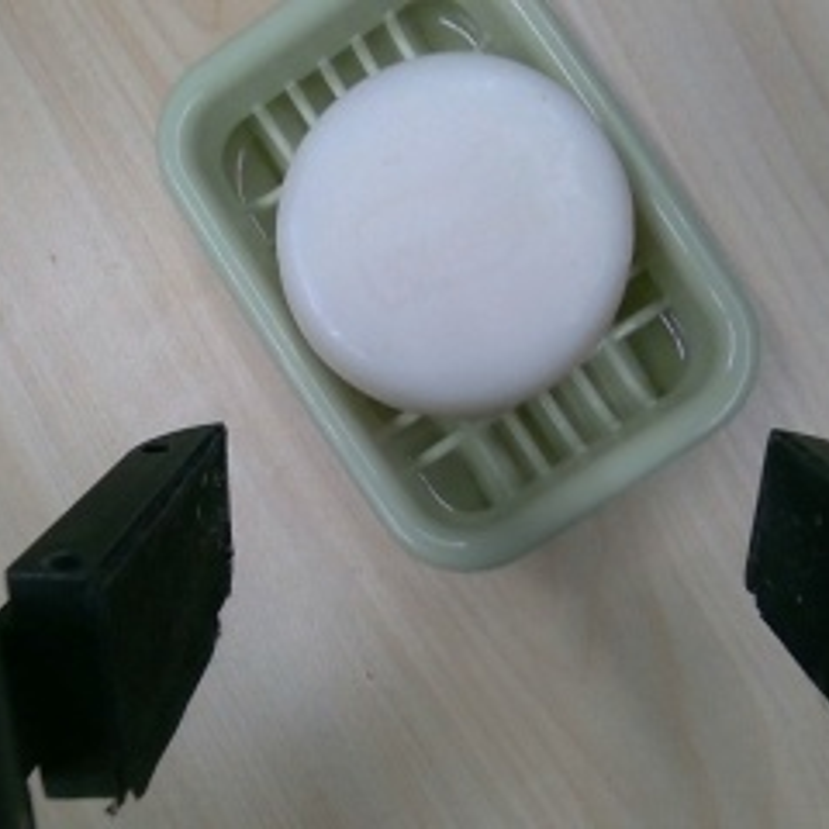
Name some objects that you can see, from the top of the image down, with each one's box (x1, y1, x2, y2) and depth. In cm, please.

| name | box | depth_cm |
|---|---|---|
| green plastic soap dish | [159, 0, 756, 570] | 16.6 |
| white round soap | [276, 55, 632, 414] | 13.0 |

